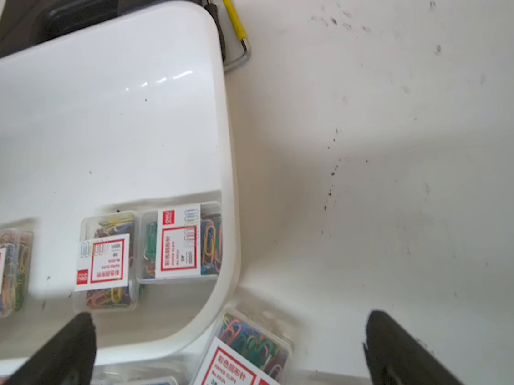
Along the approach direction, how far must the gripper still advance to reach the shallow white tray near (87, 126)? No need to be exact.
25 centimeters forward.

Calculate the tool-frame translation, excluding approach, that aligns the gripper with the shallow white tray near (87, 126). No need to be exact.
Move 15 centimeters to the left and 3 centimeters down.

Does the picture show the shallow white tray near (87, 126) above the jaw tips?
Yes.

